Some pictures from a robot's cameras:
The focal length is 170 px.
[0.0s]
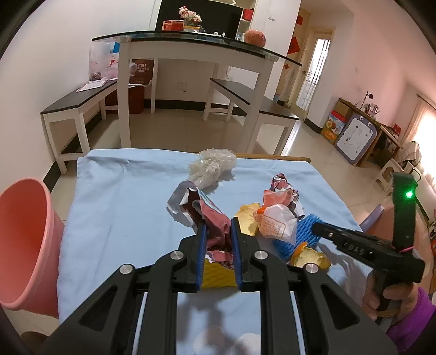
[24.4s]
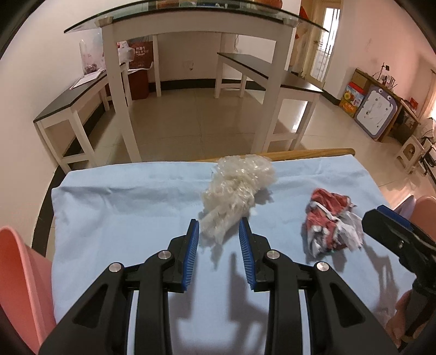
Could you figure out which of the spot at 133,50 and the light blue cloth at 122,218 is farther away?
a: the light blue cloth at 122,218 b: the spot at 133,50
b
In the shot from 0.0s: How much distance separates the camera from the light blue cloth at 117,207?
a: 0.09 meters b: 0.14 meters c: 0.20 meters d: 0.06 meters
c
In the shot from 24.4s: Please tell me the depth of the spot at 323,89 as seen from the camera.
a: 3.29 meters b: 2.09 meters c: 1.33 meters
b
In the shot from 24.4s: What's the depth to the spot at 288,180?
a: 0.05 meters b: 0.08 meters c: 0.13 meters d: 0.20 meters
d
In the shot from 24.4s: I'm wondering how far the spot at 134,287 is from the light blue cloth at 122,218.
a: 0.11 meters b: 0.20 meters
a
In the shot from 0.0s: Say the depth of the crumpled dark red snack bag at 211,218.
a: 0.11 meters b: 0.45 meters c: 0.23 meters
a
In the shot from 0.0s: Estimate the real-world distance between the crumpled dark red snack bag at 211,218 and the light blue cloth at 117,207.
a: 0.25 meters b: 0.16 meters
b
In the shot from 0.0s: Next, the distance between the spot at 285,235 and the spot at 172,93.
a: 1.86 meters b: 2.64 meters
a
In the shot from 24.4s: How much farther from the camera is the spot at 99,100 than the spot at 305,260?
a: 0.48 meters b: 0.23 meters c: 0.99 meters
c
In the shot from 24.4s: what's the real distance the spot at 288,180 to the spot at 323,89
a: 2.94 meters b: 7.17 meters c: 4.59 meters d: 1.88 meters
a
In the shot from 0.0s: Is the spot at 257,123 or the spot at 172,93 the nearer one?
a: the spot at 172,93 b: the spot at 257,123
b
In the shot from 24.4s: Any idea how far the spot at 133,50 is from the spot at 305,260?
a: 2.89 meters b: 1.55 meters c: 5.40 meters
b
